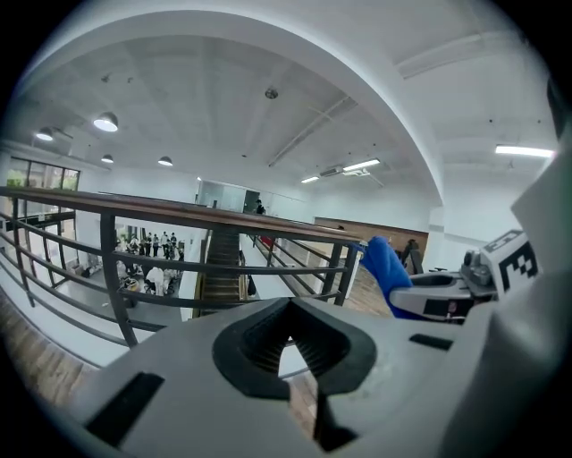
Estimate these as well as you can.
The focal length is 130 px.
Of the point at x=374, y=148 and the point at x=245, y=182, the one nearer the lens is the point at x=374, y=148.
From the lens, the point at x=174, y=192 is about 5.12 m away.
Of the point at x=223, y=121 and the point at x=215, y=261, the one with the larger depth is the point at x=215, y=261.
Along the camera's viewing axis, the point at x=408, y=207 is 3.28 m out.
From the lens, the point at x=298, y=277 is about 1.46 m away.
